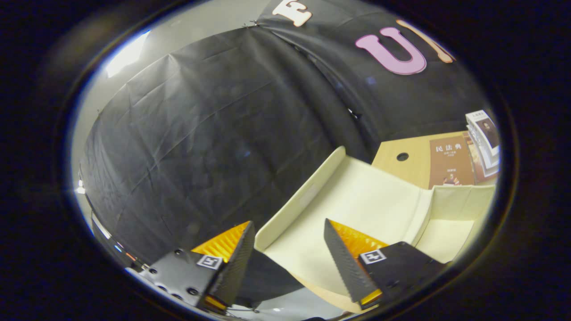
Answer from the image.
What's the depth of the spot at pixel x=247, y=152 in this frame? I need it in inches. 22.6 in.
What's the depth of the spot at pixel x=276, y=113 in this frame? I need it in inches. 24.5 in.
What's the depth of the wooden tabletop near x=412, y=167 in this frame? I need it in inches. 16.2 in.
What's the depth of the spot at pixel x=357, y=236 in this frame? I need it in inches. 3.9 in.
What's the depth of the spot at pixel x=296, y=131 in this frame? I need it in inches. 26.0 in.
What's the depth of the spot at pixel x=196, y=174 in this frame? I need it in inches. 19.3 in.
